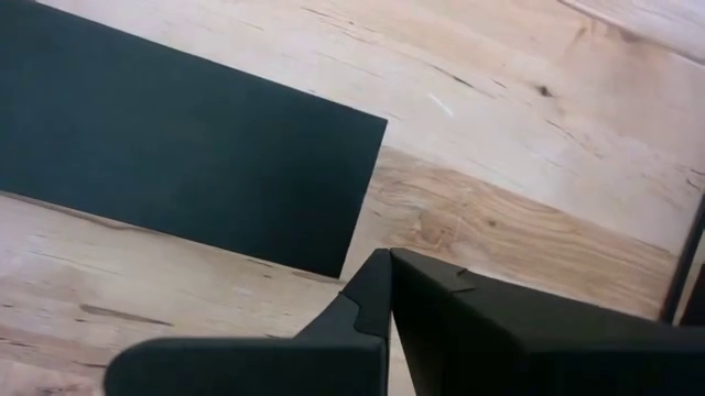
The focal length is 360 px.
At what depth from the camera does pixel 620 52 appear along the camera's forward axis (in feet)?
0.546

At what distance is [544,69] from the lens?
0.163 m

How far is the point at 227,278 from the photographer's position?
0.506 ft

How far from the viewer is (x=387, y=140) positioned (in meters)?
0.157

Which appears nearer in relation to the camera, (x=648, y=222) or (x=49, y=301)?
(x=49, y=301)

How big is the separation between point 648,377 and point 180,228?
0.152 metres

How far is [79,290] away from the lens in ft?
0.484

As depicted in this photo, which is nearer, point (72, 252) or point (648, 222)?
point (72, 252)

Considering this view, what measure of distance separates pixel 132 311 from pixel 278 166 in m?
0.087

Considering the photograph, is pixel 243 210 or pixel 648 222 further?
pixel 648 222

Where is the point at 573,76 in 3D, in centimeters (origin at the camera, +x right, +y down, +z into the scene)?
(10.2, -5.8, 16.5)

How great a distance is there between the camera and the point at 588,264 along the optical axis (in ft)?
0.570

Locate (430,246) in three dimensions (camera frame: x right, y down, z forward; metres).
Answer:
(0.035, 0.021, 0.164)

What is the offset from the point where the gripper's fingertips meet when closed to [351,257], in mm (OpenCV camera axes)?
(-11, 7, 51)

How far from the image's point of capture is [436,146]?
0.160 meters

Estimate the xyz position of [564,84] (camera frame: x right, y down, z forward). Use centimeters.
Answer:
(9.8, -5.4, 16.4)

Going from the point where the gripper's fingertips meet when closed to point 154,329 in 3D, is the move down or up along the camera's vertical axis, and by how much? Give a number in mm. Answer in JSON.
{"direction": "down", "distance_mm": 37}

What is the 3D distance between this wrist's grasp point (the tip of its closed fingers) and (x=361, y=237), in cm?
5.1

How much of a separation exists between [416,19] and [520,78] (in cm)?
5.4

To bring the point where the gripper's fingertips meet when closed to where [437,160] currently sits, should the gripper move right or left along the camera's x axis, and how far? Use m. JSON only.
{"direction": "right", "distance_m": 0.028}

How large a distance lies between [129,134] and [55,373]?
0.347 feet

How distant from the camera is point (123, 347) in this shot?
151 millimetres

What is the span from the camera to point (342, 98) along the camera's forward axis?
15.4 centimetres

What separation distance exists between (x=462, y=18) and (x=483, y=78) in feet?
0.091

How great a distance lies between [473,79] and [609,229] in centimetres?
10.0
